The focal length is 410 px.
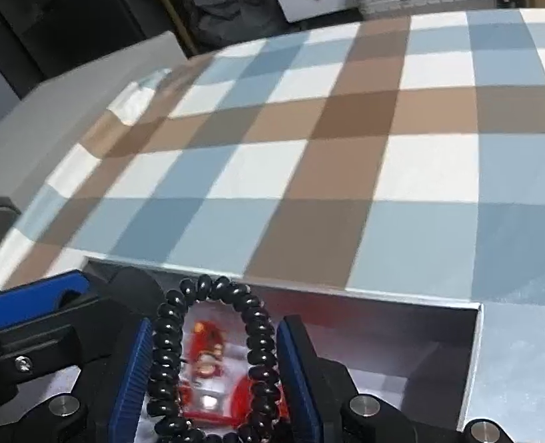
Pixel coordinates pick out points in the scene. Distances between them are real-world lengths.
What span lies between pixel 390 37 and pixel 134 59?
14.00 inches

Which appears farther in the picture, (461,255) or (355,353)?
(461,255)

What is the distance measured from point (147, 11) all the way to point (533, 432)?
2073 mm

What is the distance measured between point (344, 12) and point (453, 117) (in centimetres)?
145.3

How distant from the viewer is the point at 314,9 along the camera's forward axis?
4.902 ft

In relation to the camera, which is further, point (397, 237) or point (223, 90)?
point (223, 90)

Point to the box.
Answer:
(467,355)

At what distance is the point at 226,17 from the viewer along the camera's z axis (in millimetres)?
1717

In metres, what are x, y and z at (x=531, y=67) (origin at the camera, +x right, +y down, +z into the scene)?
(0.217, -0.123, 0.271)

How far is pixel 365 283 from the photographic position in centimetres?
20.3

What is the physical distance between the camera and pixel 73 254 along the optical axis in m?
0.32

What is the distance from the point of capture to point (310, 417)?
77mm

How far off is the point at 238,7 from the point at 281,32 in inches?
9.67

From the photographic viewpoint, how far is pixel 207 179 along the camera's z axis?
32.2cm

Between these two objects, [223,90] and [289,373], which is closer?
[289,373]

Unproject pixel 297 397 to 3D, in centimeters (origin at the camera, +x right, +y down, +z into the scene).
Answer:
(0.7, 4.0, 8.8)

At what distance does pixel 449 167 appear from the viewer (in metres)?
0.23

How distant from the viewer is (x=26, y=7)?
1793 mm

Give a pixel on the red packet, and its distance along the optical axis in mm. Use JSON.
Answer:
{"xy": [209, 366], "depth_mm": 185}
